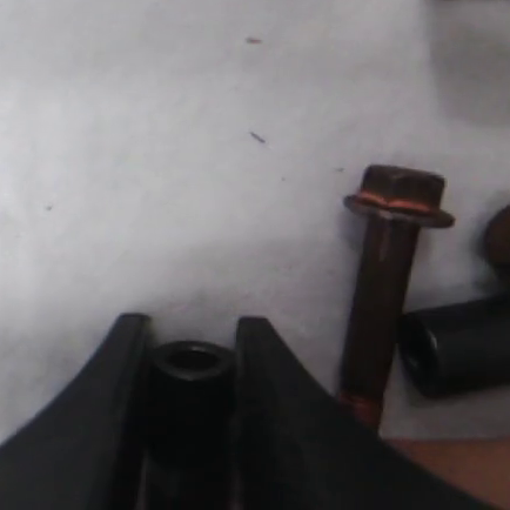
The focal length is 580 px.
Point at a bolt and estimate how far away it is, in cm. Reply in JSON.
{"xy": [398, 199], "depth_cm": 10.4}
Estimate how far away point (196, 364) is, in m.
0.110
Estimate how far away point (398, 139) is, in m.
0.117
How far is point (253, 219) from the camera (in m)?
0.117
